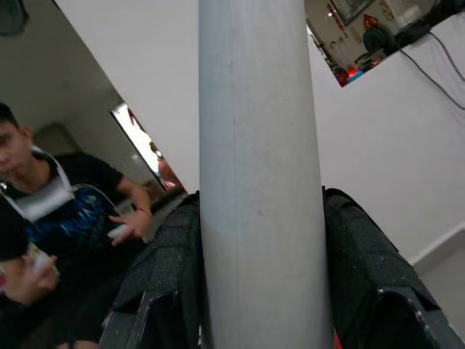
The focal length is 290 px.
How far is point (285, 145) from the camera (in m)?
0.071
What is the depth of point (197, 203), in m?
0.085
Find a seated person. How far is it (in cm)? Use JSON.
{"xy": [51, 211], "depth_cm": 98.1}
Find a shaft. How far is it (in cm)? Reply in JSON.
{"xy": [257, 182], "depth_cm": 7.0}
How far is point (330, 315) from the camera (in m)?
0.076
